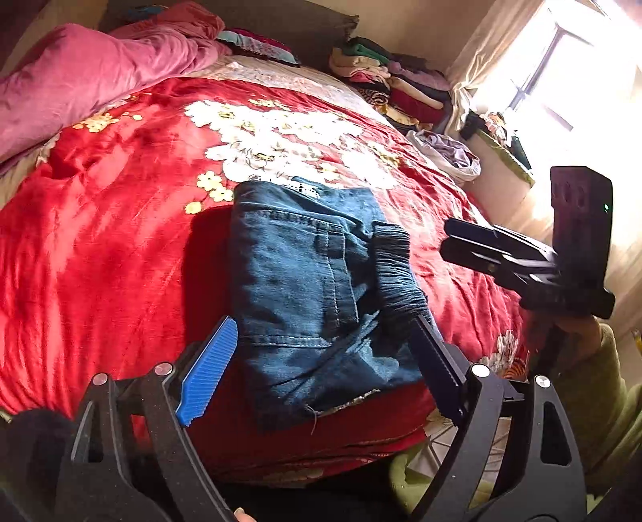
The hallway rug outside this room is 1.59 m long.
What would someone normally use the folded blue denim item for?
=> It is a piece of clothing, meant to be worn.
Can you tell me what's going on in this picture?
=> Black grippers are held over a folded denim garment on a bed with a red floral cover, with piles of folded clothes near a sunny window.
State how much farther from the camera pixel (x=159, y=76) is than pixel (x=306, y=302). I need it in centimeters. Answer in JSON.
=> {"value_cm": 25.8}
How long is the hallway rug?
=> The hallway rug is 1.59 m long.
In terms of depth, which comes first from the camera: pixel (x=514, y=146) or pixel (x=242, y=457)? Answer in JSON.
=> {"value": "pixel (x=242, y=457)"}
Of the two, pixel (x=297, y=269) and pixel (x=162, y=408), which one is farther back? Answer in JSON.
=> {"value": "pixel (x=297, y=269)"}
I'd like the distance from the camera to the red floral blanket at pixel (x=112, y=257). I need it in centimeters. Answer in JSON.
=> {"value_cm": 14.8}
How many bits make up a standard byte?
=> Eight bits
